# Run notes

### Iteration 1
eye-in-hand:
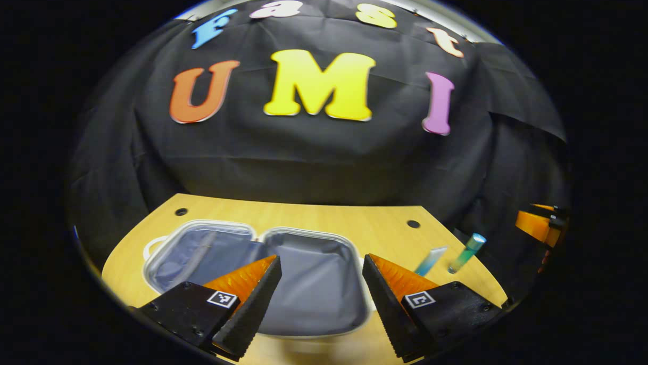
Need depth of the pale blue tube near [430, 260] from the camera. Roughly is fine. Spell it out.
twenty-four centimetres
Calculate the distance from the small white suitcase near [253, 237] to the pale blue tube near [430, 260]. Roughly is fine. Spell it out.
thirty-seven centimetres
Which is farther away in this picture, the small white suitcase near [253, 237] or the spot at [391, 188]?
the spot at [391, 188]
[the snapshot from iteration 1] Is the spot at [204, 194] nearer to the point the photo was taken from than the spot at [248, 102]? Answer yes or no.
no

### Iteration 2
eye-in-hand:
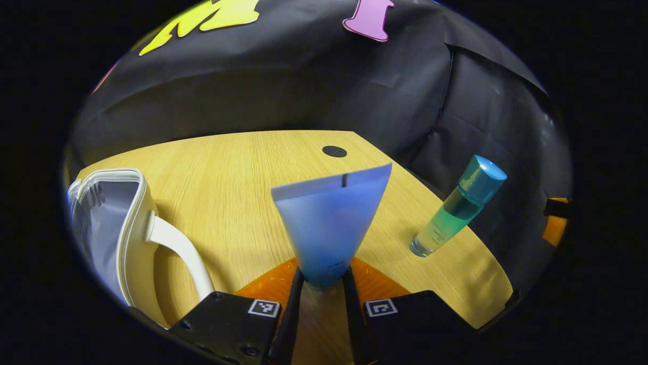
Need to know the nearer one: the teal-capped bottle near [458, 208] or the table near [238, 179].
the teal-capped bottle

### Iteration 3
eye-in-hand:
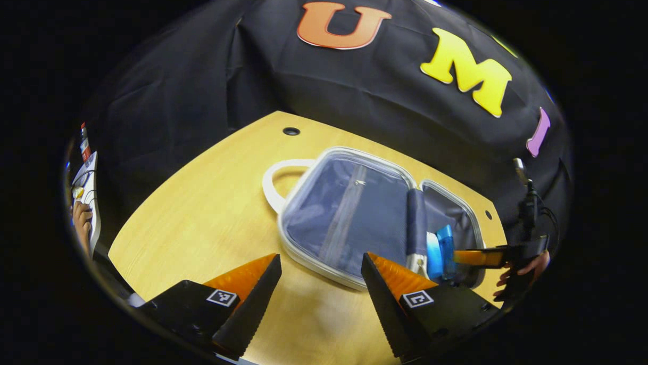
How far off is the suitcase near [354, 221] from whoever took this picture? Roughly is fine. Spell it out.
twenty-eight centimetres
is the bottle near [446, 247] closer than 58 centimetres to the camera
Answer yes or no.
yes

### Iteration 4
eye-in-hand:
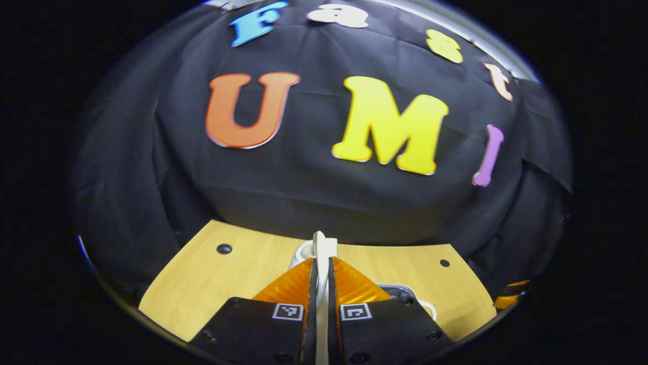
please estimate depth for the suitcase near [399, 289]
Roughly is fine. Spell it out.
thirty-five centimetres
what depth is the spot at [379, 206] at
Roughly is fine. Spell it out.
fifty-four centimetres
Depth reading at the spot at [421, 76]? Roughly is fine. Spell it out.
thirty-eight centimetres
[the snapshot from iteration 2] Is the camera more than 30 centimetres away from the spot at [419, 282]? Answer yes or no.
no
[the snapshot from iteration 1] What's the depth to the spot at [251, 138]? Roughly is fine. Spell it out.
forty-eight centimetres
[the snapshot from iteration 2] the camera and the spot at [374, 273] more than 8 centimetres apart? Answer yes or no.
yes
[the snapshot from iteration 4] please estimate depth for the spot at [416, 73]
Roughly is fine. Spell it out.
thirty-eight centimetres
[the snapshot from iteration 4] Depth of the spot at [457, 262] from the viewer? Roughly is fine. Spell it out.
fifty centimetres
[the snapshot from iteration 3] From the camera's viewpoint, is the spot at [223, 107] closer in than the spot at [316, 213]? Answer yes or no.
no
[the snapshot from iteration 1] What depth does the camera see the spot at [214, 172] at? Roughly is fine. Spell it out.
fifty-two centimetres
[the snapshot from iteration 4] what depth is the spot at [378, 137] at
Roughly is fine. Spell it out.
forty-six centimetres
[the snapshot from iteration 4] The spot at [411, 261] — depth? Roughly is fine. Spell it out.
fifty-three centimetres
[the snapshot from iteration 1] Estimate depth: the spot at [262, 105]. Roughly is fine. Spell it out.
forty-five centimetres
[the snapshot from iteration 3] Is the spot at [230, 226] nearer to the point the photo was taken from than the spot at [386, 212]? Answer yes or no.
yes
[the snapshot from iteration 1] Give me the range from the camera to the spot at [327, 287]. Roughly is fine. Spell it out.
twenty-seven centimetres
